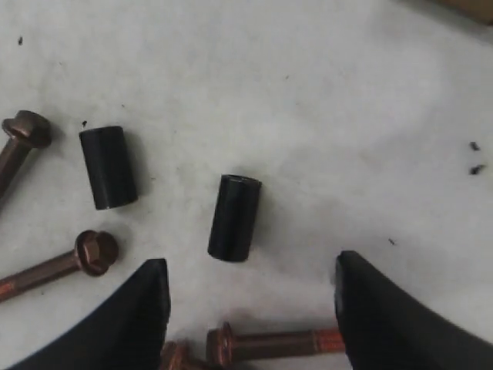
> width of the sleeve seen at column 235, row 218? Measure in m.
0.017
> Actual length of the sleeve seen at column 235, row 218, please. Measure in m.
0.035
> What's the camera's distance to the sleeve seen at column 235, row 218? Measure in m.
0.150
